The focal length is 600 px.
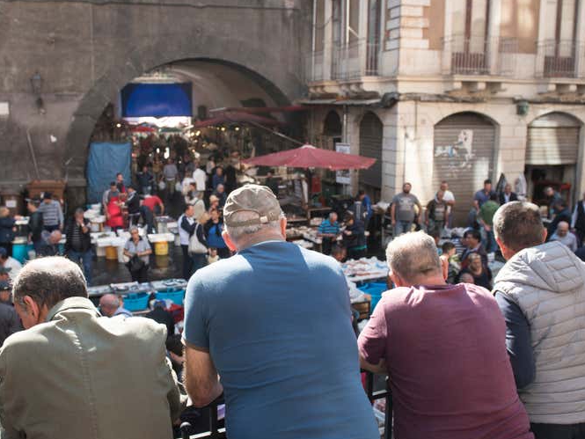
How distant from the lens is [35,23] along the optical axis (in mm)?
17537

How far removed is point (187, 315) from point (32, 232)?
11.6m

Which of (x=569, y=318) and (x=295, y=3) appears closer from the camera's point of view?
(x=569, y=318)

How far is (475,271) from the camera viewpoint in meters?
8.84

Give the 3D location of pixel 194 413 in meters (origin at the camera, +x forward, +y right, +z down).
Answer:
(3.82, -0.63, 1.25)

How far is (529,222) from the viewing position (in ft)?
10.0

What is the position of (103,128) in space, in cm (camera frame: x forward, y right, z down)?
(2312, -741, -355)

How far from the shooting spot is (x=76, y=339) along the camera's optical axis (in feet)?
6.57

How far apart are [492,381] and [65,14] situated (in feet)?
60.7

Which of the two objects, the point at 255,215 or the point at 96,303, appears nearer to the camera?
the point at 255,215

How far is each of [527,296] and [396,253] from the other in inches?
24.7

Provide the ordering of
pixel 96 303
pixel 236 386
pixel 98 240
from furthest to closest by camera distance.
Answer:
pixel 98 240 > pixel 96 303 > pixel 236 386

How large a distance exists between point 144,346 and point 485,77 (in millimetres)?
15488

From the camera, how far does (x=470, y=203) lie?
17.3 metres

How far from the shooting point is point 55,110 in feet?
59.7

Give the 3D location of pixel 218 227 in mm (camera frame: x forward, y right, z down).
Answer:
(11360, -1414, 150)

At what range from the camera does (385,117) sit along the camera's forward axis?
16700mm

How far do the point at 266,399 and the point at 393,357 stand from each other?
2.08 feet

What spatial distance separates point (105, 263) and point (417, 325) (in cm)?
1224

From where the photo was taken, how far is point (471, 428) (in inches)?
92.0

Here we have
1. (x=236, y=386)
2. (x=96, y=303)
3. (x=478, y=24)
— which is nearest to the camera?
(x=236, y=386)

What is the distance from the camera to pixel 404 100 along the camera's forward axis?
15.9m

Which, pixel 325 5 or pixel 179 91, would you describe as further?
pixel 179 91
